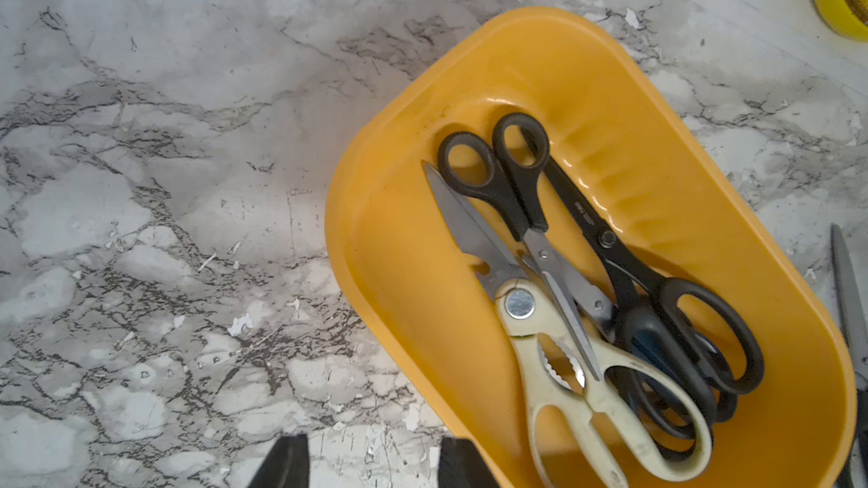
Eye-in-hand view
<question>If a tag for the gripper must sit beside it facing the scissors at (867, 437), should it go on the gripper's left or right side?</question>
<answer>right</answer>
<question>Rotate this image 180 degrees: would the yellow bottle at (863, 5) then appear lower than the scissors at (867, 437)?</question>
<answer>yes</answer>
